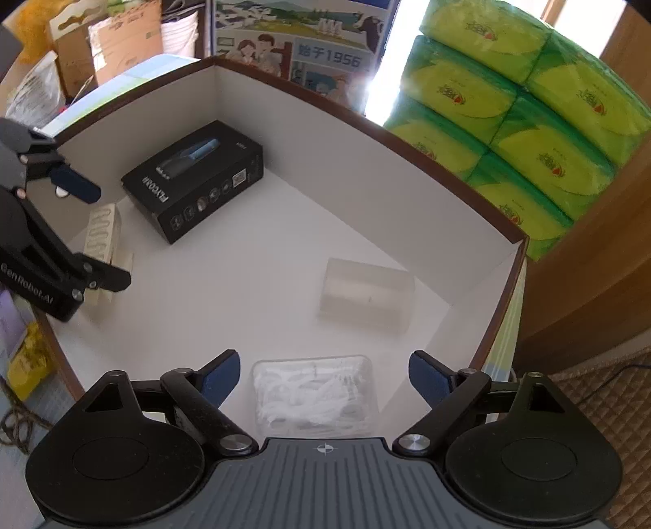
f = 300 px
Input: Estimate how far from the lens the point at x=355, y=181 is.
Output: 24.7cm.
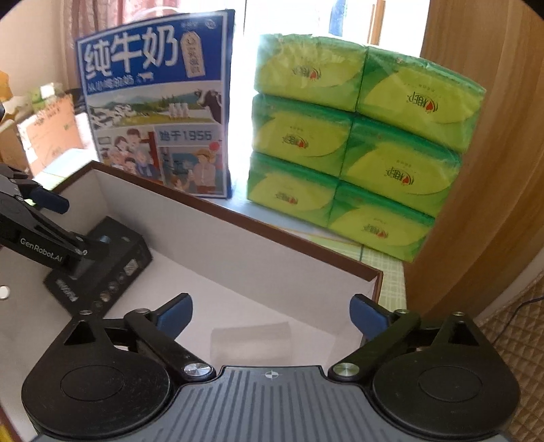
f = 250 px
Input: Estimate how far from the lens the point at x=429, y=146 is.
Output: 21.9cm.
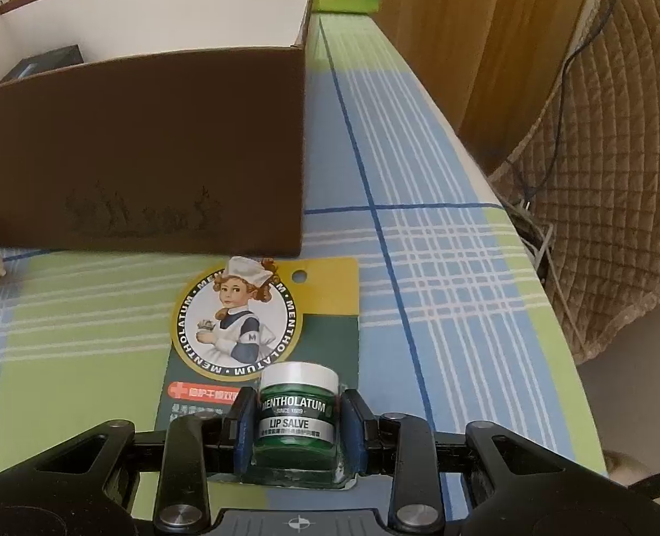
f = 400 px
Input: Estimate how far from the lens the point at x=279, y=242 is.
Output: 20.1cm.
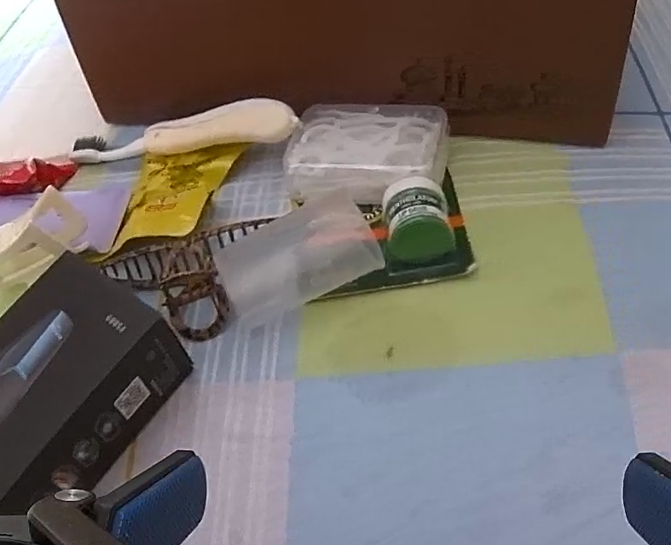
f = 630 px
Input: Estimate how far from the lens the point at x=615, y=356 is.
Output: 26.7cm.
